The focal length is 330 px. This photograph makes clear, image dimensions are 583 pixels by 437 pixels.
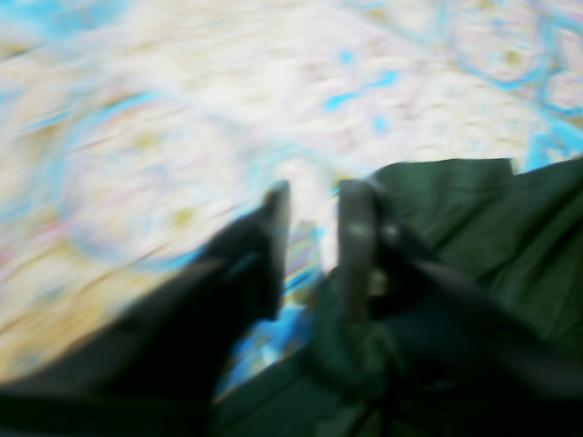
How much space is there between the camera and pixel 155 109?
177 mm

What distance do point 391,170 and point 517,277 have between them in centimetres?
9.6

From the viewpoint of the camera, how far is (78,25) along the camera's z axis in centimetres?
17.6

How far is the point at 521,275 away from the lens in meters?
0.178

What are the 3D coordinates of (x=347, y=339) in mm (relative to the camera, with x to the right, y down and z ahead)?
(30, 64, 172)

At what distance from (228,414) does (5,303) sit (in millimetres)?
111

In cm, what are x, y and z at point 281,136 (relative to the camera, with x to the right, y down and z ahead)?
(-0.5, -4.6, 18.7)

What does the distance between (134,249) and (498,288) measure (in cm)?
19.6

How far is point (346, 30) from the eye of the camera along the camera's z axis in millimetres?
203

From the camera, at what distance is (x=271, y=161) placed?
184 millimetres

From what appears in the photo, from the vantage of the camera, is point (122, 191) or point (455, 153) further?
point (455, 153)

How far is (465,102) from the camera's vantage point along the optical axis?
212 mm

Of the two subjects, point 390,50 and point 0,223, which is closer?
point 0,223

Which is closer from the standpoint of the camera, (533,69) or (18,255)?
(18,255)

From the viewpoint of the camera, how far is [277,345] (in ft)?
0.571

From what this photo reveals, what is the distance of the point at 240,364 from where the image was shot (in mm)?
172

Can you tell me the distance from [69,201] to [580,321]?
291mm

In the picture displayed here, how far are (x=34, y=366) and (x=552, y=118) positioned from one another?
0.343 metres

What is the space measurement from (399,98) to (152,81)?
0.142 m

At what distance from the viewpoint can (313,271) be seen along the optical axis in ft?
0.595

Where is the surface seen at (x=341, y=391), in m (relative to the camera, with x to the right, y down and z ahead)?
(0.026, 0.090, 0.167)
